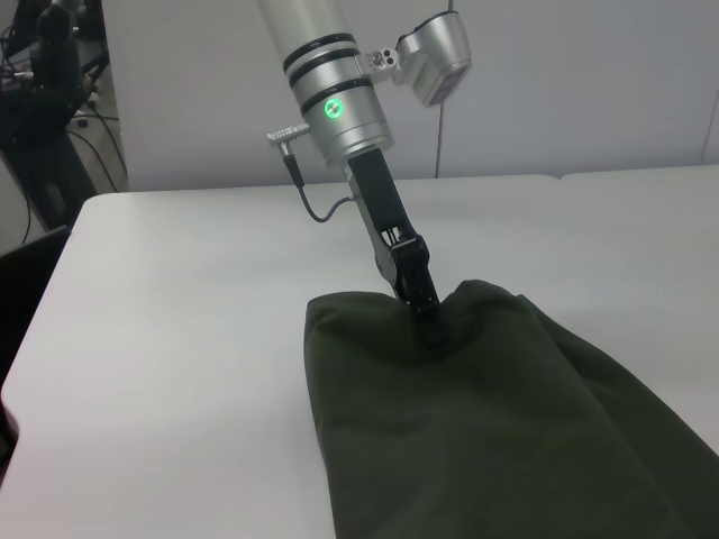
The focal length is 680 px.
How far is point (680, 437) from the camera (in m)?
0.454
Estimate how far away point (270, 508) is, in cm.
39.7
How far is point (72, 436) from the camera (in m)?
0.447
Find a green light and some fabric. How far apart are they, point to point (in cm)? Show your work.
Green light: pixel (333, 107), depth ≈ 47.6 cm
Fabric: pixel (512, 431), depth ≈ 45.4 cm
Offset across the image ≈ 25.2 cm
Depth offset = 47.6 - 45.4 = 2.2 cm
Total distance = √(offset across the image² + depth offset²) = √(25.2² + 2.2²) = 25.3 cm
